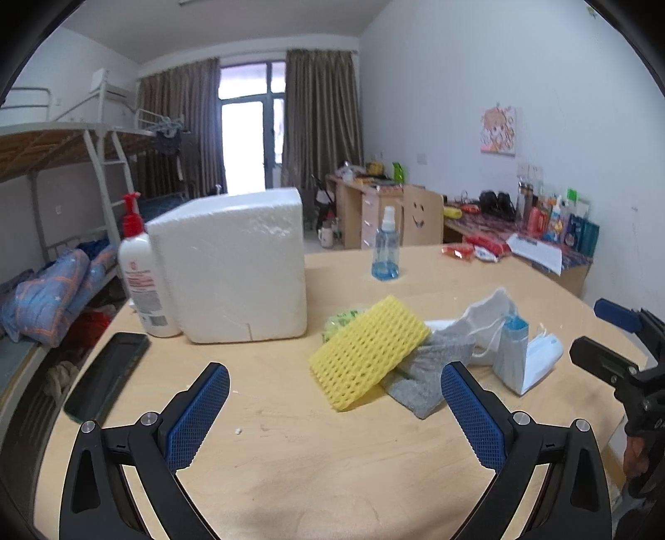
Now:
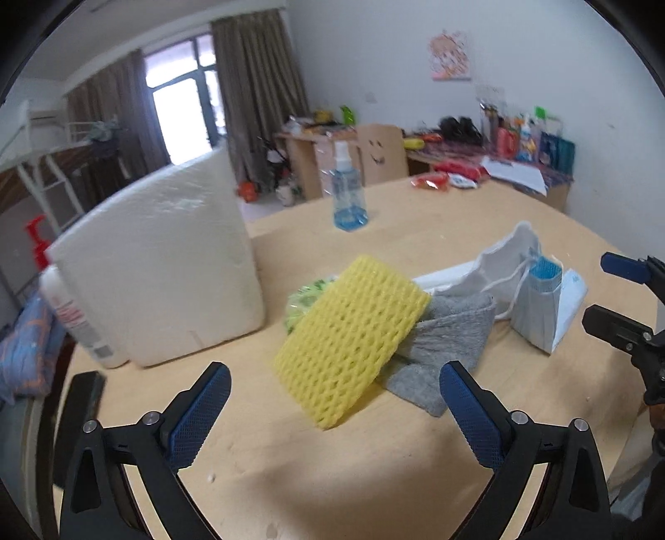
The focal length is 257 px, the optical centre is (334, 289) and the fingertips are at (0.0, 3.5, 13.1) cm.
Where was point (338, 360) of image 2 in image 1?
[359, 362]
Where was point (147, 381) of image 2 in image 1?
[193, 355]
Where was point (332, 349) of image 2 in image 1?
[356, 354]
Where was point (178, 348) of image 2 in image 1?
[230, 335]
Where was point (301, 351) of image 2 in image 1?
[334, 353]
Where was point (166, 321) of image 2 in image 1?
[230, 310]
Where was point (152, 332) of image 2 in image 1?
[214, 316]
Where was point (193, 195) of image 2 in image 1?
[284, 227]
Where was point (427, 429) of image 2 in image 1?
[413, 426]
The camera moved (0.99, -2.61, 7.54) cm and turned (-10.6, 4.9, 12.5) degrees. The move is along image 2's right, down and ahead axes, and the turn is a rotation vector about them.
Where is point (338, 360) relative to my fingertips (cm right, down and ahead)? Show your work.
Match in image 1: (359, 362)
Lens distortion: small
With the camera's turn undone = (359, 362) rotated by (10.6, -4.9, -12.5) degrees = (346, 308)
Shift in y = 308 - 360 = -52 px
Pixels from centre = 308 - 289 = 19 px
Depth = (focal length * move down - pixels from centre * move ahead) / shift = (257 * (-2.61) - 19 * 7.54) / (-52) = (-670.77 - 143.26) / (-52) = -814.03 / (-52) = 15.7 cm
Right of the camera ~ 0.2 cm
Down from the camera ~ 4.5 cm
From the fingertips = (right, down, depth) - fingertips = (0.2, 4.5, 15.7) - (0.0, 3.5, 13.1) = (0.2, 1.0, 2.6) cm
Would closing now pinch that exact spot? no
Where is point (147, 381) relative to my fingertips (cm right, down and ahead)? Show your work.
Match in image 1: (193, 355)
Lens distortion: too large to triangulate
Depth by eye ~ 19.6 cm
Right of the camera ~ -18.9 cm
Down from the camera ~ 9.4 cm
From the fingertips = (right, down, depth) - fingertips = (-18.9, 9.4, 19.6) - (0.0, 3.5, 13.1) = (-18.9, 5.9, 6.5) cm
Would closing now pinch that exact spot? no
